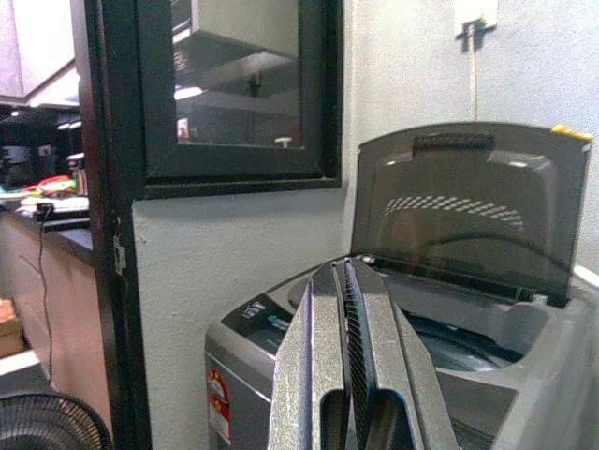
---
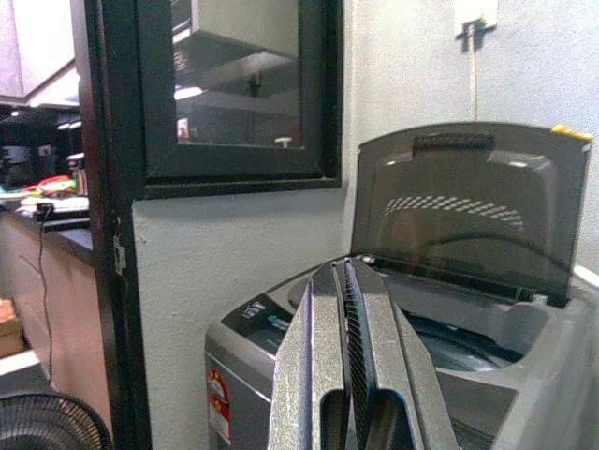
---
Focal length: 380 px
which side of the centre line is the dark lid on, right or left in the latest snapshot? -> right
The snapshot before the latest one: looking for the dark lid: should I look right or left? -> right
